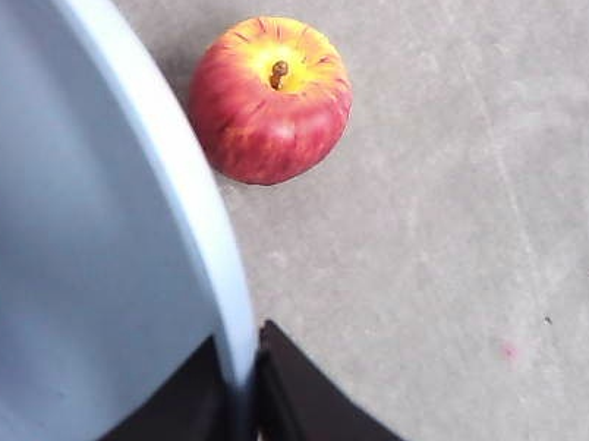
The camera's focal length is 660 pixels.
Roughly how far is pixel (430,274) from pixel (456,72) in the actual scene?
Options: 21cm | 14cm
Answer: 14cm
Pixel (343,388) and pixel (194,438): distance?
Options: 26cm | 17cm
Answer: 26cm
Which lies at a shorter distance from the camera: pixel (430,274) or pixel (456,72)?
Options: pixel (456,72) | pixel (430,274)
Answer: pixel (430,274)
